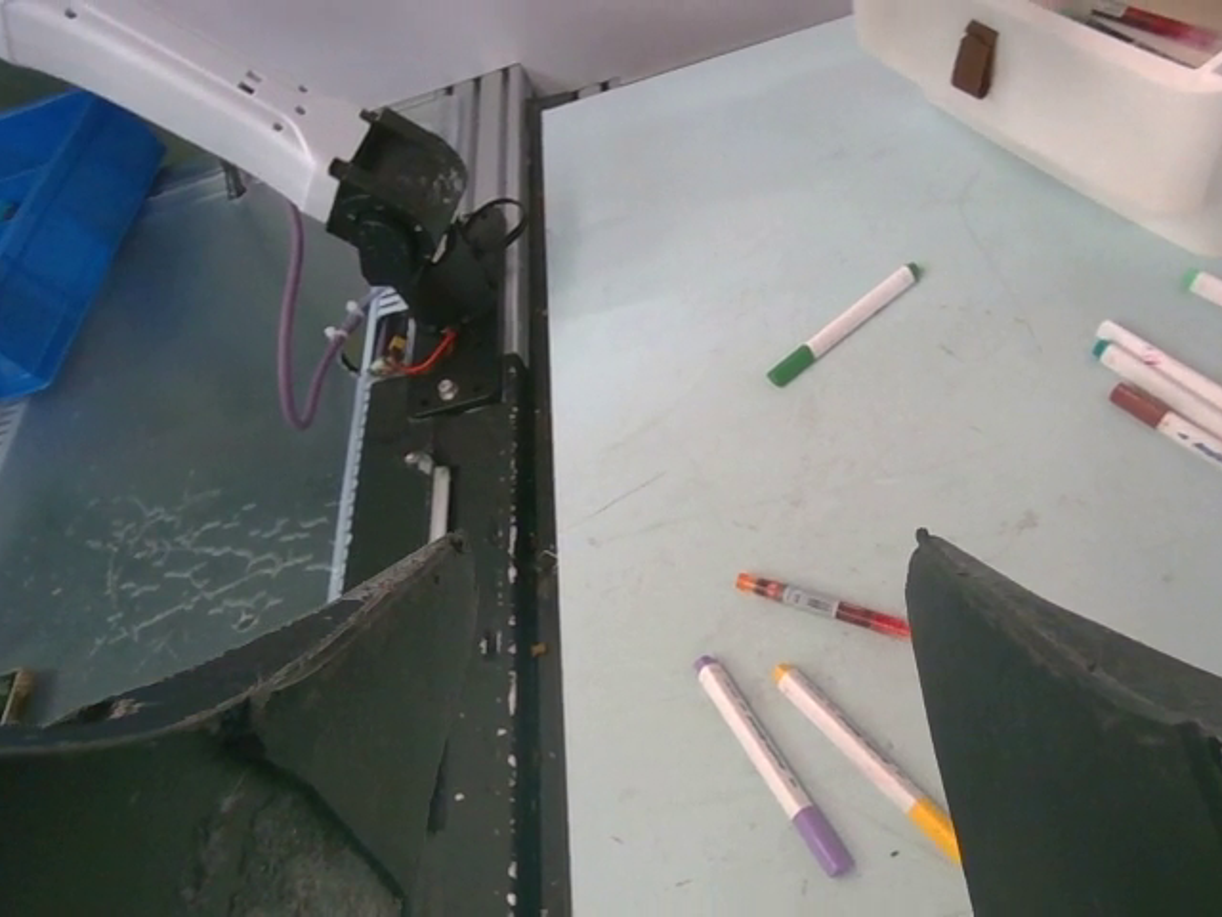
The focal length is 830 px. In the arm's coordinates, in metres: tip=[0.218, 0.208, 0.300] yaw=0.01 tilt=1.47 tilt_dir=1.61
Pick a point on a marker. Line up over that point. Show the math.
Marker: at (823, 841)
Where the gripper would land: (838, 818)
Error right in the picture ≈ -0.006 m
Error up in the picture ≈ -0.011 m
Picture right, in the arm's axes = (cos(yaw), sin(yaw)) = (cos(0.01), sin(0.01)) = (1.000, 0.010)
Picture up, in the arm's axes = (-sin(yaw), cos(yaw)) = (-0.010, 1.000)
Move = error right × picture right + error up × picture up = -0.006 × (1.000, 0.010) + (-0.011) × (-0.010, 1.000) = (-0.006, -0.011) m
Goal = tip + move = (0.218, 0.208) + (-0.006, -0.011) = (0.212, 0.197) m
Distance to move = √((-0.006)² + (-0.011)²) = 0.013 m
Lined up before moving (within 0.02 m)? 0.013 < 0.02, so yes
